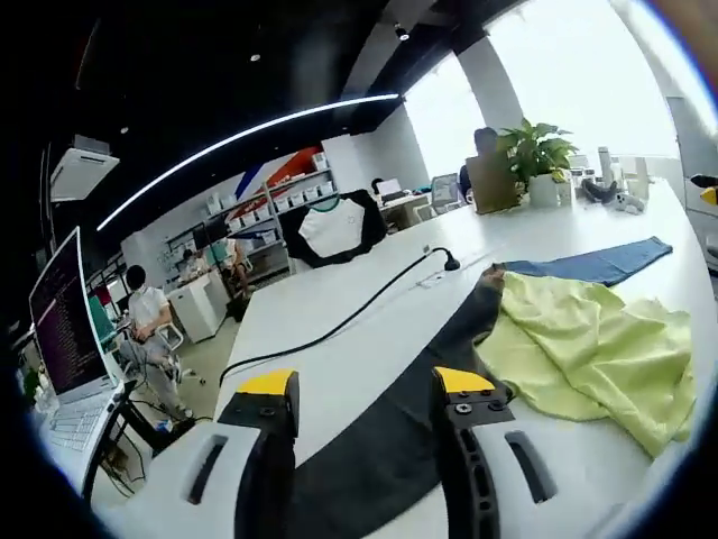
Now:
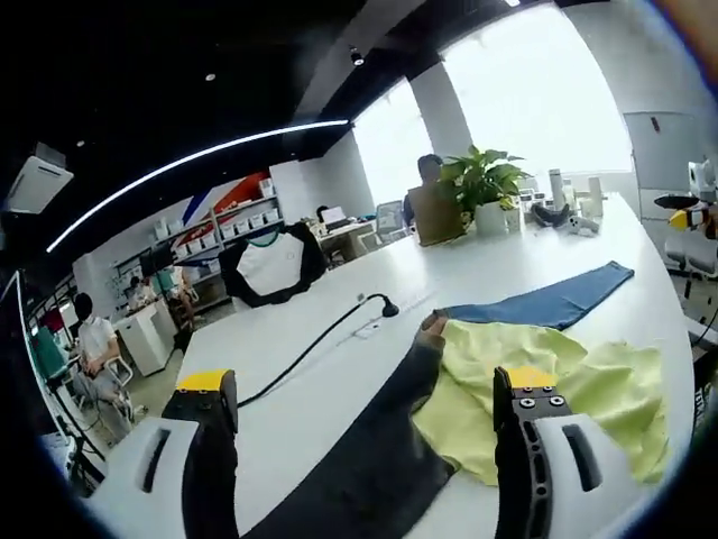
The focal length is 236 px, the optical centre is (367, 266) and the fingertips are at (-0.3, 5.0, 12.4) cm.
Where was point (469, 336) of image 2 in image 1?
[524, 285]
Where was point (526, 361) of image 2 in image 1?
[574, 306]
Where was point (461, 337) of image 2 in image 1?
[517, 285]
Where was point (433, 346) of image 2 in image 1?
[495, 287]
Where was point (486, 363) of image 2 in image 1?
[540, 306]
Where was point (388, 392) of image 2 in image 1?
[454, 326]
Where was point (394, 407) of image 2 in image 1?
[459, 338]
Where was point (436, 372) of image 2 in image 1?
[496, 312]
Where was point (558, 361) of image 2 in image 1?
[601, 309]
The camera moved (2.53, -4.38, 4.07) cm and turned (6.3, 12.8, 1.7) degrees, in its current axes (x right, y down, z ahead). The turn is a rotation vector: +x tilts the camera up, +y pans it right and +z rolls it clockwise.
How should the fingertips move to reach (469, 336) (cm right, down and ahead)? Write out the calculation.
In image 1: (524, 285)
Lens distortion: too large to triangulate
Estimated depth ~ 32.3 cm
Right of the camera ~ 15.4 cm
Down from the camera ~ 10.5 cm
From the fingertips = (right, down, depth) - fingertips = (15.4, 10.5, 32.3) - (-0.3, 5.0, 12.4) = (15.7, 5.5, 19.9) cm
Is that point where the fingertips would close? no
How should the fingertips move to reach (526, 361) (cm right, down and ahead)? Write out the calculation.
In image 1: (574, 306)
Lens distortion: too large to triangulate
Estimated depth ~ 22.3 cm
Right of the camera ~ 19.5 cm
Down from the camera ~ 11.5 cm
From the fingertips = (right, down, depth) - fingertips = (19.5, 11.5, 22.3) - (-0.3, 5.0, 12.4) = (19.8, 6.5, 9.9) cm
Is that point where the fingertips would close? no
